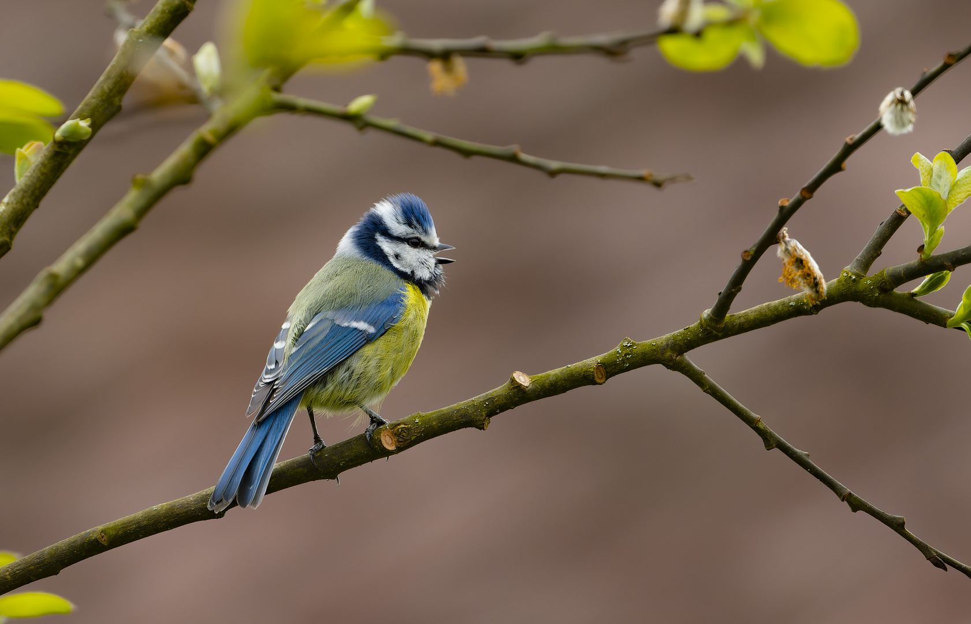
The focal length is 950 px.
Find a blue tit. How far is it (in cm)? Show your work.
Location: (343, 339)
Opposite edges: (218, 511), (427, 208)
Span in pixels = sqrt((427 - 218)**2 + (511 - 208)**2) = 368 px
Physical span ~ 10.0 cm
Distance = focal length * physical span / span in pixels = 950 * 10.0 / 368 = 25.8 cm
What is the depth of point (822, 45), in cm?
11.4
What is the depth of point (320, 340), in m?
0.25
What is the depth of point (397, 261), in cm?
29.2
